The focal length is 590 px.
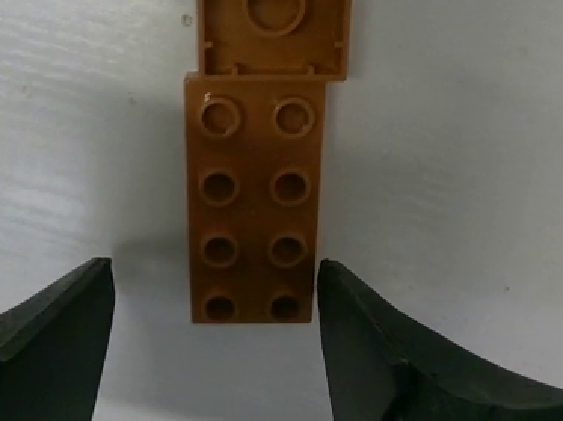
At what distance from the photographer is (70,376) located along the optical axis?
0.110 meters

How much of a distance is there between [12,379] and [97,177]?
68 mm

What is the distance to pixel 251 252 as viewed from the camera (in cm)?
14.3

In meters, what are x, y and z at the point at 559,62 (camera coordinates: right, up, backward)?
(0.065, 0.035, -0.142)

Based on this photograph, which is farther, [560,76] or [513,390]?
[560,76]

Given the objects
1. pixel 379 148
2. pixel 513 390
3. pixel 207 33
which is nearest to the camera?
pixel 513 390

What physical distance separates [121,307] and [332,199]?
0.207 feet

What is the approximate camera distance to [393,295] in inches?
6.43

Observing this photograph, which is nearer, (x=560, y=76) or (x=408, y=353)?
(x=408, y=353)

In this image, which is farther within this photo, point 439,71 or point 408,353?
point 439,71

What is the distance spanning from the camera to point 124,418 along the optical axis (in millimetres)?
172

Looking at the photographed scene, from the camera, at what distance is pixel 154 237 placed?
0.493 ft

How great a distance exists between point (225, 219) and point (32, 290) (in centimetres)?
5.8

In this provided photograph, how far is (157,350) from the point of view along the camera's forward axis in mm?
164

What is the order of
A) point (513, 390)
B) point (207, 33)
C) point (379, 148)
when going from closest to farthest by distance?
point (513, 390) → point (207, 33) → point (379, 148)

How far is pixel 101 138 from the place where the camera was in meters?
0.139

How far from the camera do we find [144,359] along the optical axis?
165mm

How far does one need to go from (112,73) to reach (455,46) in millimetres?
79

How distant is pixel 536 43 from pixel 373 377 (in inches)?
3.62

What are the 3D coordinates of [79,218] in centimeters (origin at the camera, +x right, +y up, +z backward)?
(-5.1, -0.2, -14.6)

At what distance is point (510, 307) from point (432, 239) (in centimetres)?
3.2

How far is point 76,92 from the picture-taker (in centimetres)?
13.4

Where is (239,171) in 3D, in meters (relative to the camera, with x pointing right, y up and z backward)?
(-0.010, 0.009, -0.135)
